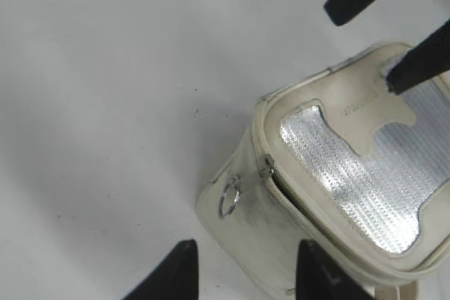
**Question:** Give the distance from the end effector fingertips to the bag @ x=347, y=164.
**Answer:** Close to 13 cm.

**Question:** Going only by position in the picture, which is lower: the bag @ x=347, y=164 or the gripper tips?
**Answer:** In the picture, the gripper tips appear lower than the bag @ x=347, y=164.

